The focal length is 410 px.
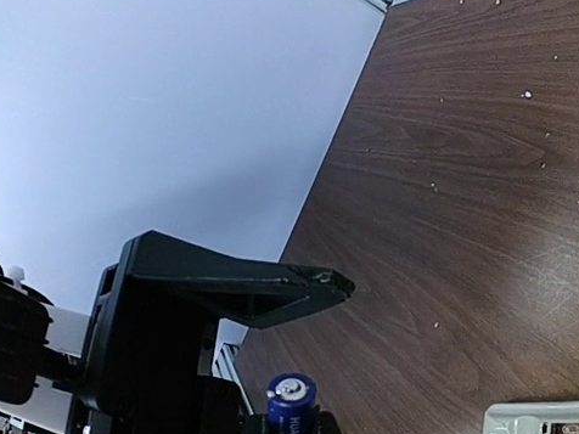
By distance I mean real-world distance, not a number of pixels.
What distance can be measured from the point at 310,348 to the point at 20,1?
27.01 inches

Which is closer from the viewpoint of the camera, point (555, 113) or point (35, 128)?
point (555, 113)

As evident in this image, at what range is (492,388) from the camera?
283mm

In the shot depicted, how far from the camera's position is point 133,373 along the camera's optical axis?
0.134m

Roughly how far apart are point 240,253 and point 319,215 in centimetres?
17.8

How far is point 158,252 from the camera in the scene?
150 mm

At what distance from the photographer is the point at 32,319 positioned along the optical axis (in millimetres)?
114

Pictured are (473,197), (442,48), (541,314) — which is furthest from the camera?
(442,48)

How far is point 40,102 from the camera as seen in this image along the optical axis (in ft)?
1.808

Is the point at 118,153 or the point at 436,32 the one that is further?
the point at 118,153

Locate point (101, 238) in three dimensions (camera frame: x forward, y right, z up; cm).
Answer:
(64.1, -31.3, -3.7)

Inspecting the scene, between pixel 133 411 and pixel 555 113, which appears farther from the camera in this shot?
pixel 555 113

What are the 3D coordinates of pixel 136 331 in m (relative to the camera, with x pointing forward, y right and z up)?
(0.140, -0.055, -0.042)

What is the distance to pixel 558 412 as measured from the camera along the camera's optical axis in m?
0.210

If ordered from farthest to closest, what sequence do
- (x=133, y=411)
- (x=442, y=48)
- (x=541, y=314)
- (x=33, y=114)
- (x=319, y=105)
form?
(x=319, y=105), (x=33, y=114), (x=442, y=48), (x=541, y=314), (x=133, y=411)

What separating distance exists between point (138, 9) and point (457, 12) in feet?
1.571

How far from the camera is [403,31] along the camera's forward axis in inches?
23.00

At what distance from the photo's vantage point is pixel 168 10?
1.927ft

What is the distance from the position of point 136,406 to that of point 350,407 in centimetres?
34.2

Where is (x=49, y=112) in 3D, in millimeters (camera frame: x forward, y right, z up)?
(560, -378, 164)

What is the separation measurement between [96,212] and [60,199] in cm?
6.6

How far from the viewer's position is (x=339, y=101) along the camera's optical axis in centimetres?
71.5

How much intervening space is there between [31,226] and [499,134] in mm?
681
